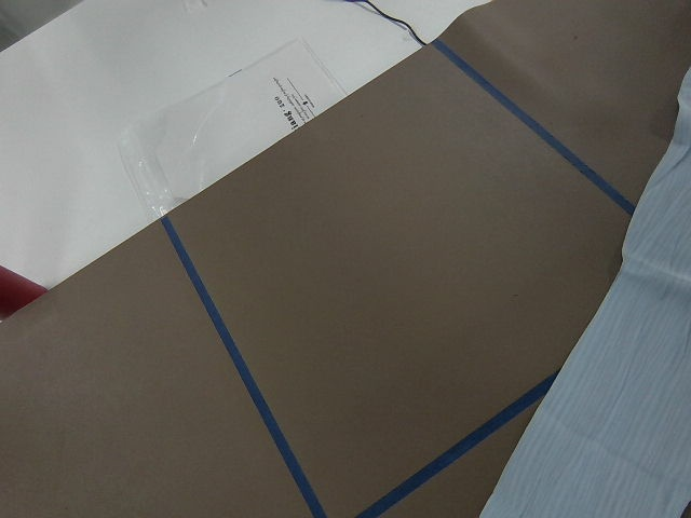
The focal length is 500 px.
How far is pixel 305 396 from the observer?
478mm

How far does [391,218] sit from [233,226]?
0.596ft

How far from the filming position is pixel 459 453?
1.413ft

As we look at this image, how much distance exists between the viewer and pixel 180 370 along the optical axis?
51.5cm

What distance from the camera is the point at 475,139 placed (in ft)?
1.838

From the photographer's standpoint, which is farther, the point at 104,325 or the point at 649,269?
the point at 104,325

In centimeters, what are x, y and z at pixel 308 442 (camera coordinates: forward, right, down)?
(45.9, -3.5, 16.6)

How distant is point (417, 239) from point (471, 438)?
0.201 meters

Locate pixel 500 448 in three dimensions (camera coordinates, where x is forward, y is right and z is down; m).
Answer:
(0.427, 0.131, 0.159)

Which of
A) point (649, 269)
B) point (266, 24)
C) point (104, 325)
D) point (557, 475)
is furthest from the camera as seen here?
point (266, 24)

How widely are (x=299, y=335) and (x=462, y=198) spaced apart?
22.3cm

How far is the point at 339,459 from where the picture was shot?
1.471 feet

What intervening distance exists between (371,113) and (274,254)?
0.687 ft

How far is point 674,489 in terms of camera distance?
38.6 centimetres

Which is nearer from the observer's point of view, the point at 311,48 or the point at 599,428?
the point at 599,428

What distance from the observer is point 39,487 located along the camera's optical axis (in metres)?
0.492

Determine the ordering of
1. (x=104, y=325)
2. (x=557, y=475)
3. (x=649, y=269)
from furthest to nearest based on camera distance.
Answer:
(x=104, y=325) > (x=649, y=269) > (x=557, y=475)

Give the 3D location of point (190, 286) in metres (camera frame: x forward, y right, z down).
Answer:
(0.555, -0.172, 0.027)

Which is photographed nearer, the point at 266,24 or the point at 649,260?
the point at 649,260

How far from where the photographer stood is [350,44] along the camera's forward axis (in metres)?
0.807

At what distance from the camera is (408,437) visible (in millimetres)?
445

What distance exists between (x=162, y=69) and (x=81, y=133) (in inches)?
6.90

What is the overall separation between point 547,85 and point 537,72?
23mm
